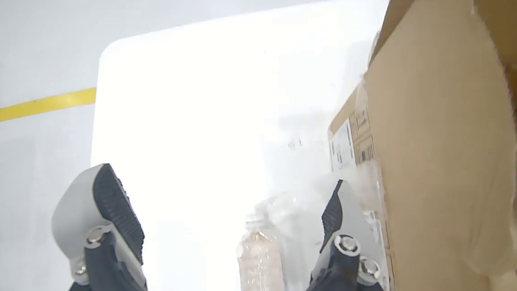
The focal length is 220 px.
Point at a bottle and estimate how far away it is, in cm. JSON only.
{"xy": [259, 264], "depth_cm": 32.0}
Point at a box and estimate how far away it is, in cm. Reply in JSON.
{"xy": [443, 156], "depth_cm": 12.1}
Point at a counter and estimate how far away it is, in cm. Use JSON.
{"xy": [199, 110], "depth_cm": 42.0}
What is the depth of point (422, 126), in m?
0.138
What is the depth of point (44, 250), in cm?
112.8
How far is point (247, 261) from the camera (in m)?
0.321
